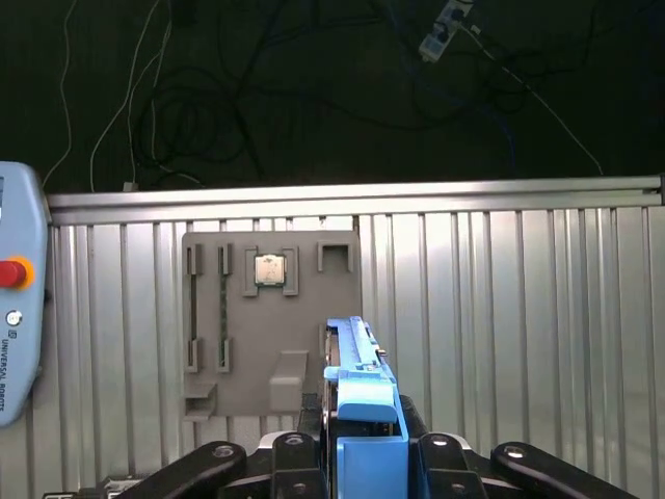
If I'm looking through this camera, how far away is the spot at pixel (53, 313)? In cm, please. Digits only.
48.8
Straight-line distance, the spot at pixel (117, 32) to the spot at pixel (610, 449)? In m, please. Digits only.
1.646
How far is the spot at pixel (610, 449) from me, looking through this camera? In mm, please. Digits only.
501
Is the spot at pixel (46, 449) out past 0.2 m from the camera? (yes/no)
Yes
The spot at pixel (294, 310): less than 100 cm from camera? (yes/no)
Yes
